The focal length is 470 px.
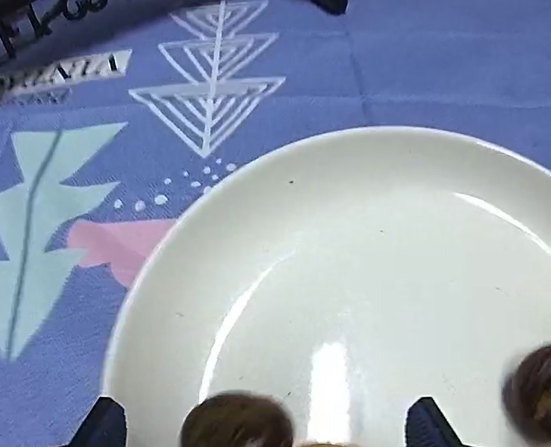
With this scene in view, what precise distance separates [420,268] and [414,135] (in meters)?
0.066

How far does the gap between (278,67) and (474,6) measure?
210mm

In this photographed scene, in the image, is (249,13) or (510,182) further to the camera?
(249,13)

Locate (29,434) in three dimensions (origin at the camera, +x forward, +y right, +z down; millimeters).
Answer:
(175, -113, 93)

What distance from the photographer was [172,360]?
0.176 m

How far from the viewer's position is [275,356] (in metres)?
0.186

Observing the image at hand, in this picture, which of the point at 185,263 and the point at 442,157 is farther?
the point at 442,157

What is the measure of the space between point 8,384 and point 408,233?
0.685 feet

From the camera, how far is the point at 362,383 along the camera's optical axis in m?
0.179

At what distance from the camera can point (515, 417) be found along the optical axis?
0.166 meters

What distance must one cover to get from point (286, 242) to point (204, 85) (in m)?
0.150

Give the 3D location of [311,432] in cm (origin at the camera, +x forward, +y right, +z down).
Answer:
(16.8, 1.4, 8.1)

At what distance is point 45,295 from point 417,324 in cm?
18.2

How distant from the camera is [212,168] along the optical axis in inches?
10.25

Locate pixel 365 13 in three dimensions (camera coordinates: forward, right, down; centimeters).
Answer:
(36.1, 7.6, -18.0)

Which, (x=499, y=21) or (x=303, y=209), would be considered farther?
(x=499, y=21)

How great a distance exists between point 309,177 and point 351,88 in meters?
0.111

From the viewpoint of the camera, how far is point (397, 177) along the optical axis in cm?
22.4

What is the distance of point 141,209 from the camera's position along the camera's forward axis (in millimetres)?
245

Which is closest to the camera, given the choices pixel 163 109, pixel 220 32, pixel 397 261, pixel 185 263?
pixel 185 263

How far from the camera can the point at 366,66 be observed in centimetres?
31.4

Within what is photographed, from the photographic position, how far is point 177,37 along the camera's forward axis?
1.150 feet

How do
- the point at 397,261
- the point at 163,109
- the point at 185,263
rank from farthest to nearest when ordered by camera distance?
the point at 163,109, the point at 397,261, the point at 185,263
